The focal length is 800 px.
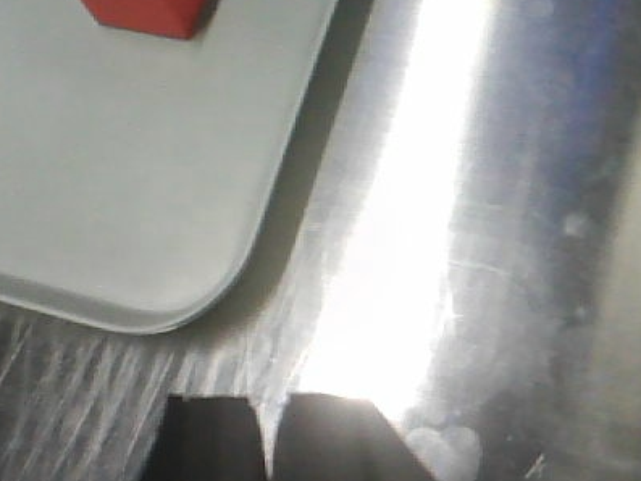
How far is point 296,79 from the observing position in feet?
0.823

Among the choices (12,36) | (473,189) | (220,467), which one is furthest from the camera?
(12,36)

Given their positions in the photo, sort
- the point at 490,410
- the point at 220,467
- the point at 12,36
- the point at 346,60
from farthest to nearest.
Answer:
the point at 12,36, the point at 346,60, the point at 490,410, the point at 220,467

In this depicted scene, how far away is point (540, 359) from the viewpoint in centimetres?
21.6

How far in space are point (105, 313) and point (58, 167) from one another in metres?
0.056

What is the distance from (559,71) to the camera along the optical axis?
242 mm

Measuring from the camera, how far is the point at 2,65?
273 millimetres

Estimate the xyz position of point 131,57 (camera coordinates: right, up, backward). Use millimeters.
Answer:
(-64, 62, -265)

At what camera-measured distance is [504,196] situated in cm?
23.3

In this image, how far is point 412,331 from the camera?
224 mm

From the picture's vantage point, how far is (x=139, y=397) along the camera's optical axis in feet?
0.763

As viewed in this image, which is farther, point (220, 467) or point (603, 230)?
point (603, 230)

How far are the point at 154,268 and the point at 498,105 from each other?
0.114 meters

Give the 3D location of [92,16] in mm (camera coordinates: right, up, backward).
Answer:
(-79, 78, -274)

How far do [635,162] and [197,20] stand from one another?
0.143 meters

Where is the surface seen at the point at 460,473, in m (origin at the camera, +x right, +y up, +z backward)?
(0.036, -0.060, -0.211)

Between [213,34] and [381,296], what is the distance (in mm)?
105

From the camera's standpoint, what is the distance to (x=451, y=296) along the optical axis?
226 mm

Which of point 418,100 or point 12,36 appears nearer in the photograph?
point 418,100

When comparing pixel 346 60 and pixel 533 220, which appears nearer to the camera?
pixel 533 220

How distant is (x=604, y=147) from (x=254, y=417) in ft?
0.531

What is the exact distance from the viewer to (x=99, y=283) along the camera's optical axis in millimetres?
239

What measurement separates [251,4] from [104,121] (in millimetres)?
62
